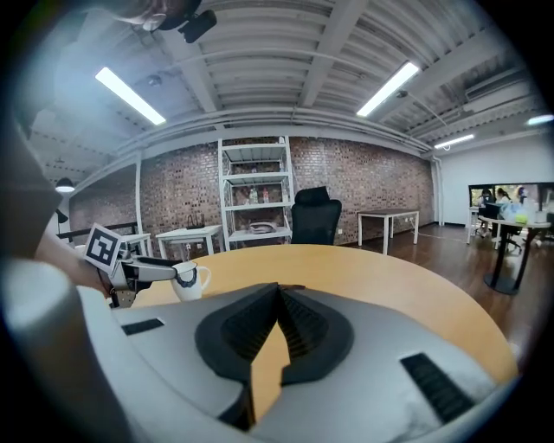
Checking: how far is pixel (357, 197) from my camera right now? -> I'd say 2.51 m.
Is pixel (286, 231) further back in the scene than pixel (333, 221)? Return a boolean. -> True
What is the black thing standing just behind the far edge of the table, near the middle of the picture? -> It's a black office chair with a headrest.
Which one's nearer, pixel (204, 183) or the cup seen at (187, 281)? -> The cup seen at (187, 281) is the nearer one.
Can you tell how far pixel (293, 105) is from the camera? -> Somewhere near 2.01 m.
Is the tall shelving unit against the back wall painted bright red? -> No, it's white.
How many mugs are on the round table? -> Just one.
